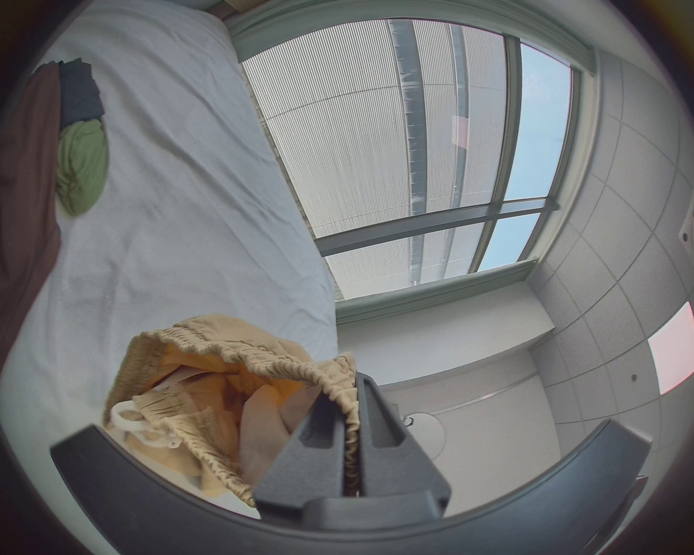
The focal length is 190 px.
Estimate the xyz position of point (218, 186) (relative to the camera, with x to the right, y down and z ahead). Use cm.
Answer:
(-34.3, -24.4, 41.0)

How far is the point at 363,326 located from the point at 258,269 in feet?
6.023

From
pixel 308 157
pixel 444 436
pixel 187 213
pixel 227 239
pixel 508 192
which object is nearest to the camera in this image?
pixel 187 213

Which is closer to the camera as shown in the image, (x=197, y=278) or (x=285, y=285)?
(x=197, y=278)

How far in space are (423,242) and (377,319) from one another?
41.47 inches

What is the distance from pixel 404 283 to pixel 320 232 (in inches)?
41.62

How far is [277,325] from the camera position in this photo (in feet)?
1.954

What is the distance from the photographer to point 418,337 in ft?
6.617

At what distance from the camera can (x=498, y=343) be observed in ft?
5.724

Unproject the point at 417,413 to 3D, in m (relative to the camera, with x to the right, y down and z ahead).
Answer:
(0.915, 1.764, 2.013)

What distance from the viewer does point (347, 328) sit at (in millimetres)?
2248

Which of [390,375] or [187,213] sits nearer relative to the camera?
[187,213]

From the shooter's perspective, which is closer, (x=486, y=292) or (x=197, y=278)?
(x=197, y=278)

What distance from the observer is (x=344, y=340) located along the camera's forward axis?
2171 millimetres

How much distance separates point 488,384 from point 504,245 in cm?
186.6

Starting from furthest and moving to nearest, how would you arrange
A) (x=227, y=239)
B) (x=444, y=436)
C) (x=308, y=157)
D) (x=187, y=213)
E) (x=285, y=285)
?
1. (x=444, y=436)
2. (x=308, y=157)
3. (x=285, y=285)
4. (x=227, y=239)
5. (x=187, y=213)

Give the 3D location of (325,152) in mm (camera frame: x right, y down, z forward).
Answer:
(-133, -778, 1026)

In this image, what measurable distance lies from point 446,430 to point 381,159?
301.9 centimetres

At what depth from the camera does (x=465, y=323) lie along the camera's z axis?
198.2 cm

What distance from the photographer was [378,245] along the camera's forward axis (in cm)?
154.1

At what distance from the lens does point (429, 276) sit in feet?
6.500

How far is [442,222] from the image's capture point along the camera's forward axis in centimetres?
140.1

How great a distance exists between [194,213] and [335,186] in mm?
1051
